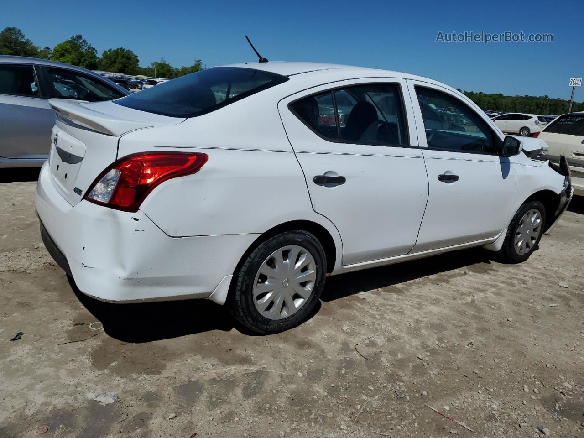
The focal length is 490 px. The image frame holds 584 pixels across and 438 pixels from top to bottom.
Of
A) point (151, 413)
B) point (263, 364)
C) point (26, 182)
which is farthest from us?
point (26, 182)

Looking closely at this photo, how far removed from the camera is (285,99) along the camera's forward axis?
2.95m

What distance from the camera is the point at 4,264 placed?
3906 mm

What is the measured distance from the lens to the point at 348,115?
3279mm

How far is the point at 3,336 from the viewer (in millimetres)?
2885

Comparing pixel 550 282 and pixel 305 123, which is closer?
pixel 305 123

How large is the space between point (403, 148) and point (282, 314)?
4.76 feet

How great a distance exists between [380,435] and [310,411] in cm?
36

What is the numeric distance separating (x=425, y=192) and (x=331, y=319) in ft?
3.74

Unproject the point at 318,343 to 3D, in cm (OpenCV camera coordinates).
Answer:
(17, 79, 315)

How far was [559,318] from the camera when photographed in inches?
153

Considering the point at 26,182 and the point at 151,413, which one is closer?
the point at 151,413

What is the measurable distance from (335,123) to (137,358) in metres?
1.86

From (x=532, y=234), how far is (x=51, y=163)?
14.4 feet

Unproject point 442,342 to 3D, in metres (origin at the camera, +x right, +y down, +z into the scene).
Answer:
(1.01, 0.83, 3.32)

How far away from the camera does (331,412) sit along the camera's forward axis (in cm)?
249

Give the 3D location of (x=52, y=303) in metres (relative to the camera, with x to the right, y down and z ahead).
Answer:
(-1.62, 0.57, 3.33)

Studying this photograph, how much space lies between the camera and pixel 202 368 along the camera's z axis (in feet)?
9.07

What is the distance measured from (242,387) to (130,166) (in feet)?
4.22

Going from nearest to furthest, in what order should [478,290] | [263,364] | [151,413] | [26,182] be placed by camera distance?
1. [151,413]
2. [263,364]
3. [478,290]
4. [26,182]

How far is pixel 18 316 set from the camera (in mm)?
3119

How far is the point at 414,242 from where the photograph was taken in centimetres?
370

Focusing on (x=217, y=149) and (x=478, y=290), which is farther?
(x=478, y=290)
